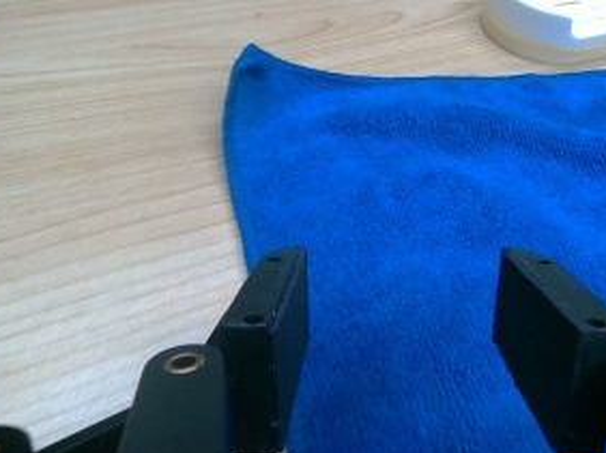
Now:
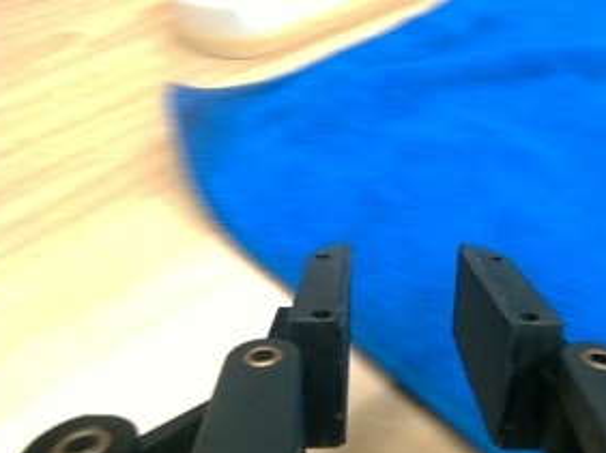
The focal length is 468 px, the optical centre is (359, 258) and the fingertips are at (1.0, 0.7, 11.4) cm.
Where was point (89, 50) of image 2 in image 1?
[418, 28]
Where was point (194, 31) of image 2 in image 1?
[506, 29]
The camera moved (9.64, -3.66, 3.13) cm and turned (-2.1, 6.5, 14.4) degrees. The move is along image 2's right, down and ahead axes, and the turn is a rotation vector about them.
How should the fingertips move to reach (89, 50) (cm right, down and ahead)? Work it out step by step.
Same point in image 1: (418, 28)
Lens distortion: small
With the camera's turn undone = (418, 28) rotated by (2.1, -6.5, -14.4) degrees = (304, 6)
Shift in x = 304 - 89 = 215 px
Pixels from centre = 304 - 359 = -55 px
Depth = (focal length * move right - pixels from centre * move ahead) / shift = (468 * 9.64 - (-55) * 3.13) / 215 = (4511.52 - (-172.15)) / 215 = 4683.67 / 215 = 21.8 cm
Right of the camera: about -12.7 cm
Down from the camera: about -9.8 cm
Offset = (right, down, depth) - fingertips = (-12.7, -9.8, 21.8) - (1.0, 0.7, 11.4) = (-13.7, -10.5, 10.4) cm
Between the fingers? no
